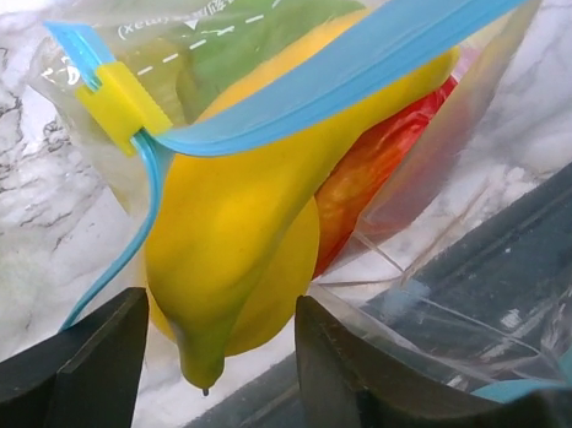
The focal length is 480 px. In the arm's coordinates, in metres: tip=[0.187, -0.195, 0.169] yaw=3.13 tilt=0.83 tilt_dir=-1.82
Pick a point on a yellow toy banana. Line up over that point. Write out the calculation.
Yellow toy banana: pixel (232, 229)
Where the gripper would land: (217, 307)
Gap right in the picture ≈ 0.000 m
Gap up in the picture ≈ 0.024 m
Picture right, in the arm's axes = (cos(yaw), sin(yaw)) = (cos(3.13), sin(3.13)) = (-1.000, 0.012)
Picture up, in the arm's axes = (-sin(yaw), cos(yaw)) = (-0.012, -1.000)
Move = gap right * picture right + gap up * picture up = 0.000 * (-1.000, 0.012) + 0.024 * (-0.012, -1.000) = (0.000, -0.024) m
Target = tip + move = (0.187, -0.195) + (0.000, -0.024) = (0.187, -0.219) m
Distance to move = sqrt(0.000^2 + (-0.024)^2) = 0.024 m
Already lined up (within 0.02 m)? 0.024 >= 0.02, so no
